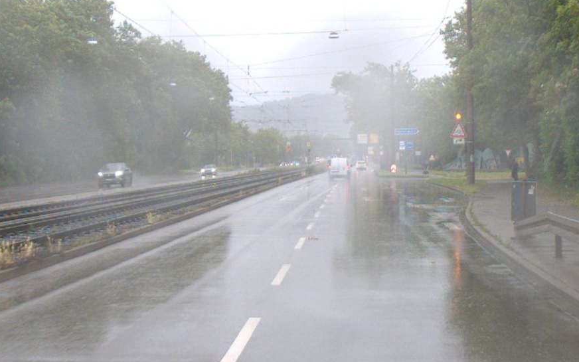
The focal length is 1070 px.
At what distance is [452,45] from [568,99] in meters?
44.0

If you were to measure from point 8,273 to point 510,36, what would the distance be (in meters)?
52.4

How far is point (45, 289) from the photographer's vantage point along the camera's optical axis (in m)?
13.3

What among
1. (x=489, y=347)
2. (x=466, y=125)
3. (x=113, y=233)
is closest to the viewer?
(x=489, y=347)

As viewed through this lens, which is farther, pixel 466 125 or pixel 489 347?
pixel 466 125

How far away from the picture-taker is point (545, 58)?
46.5 metres

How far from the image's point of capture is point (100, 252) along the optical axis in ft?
61.0

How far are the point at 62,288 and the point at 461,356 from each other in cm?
626

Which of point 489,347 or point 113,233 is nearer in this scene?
point 489,347

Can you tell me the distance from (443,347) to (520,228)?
12969 mm

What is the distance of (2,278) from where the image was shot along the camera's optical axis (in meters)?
14.1

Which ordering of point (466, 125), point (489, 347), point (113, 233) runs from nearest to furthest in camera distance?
point (489, 347), point (113, 233), point (466, 125)

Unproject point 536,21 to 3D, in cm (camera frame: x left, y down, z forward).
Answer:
(-1464, -901, 6264)

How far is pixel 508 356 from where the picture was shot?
28.6 ft

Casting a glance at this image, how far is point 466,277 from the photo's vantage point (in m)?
68.4

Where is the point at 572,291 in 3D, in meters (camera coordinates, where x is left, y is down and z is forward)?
(-3.37, 1.26, 12.55)

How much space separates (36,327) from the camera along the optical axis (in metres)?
10.4

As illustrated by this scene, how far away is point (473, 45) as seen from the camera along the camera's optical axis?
248 feet

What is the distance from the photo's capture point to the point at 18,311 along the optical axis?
37.6ft

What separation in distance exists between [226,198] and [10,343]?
32242 millimetres

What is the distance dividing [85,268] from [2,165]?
67.3m

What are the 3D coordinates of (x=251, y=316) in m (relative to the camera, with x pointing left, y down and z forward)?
(0.38, 1.31, 10.96)
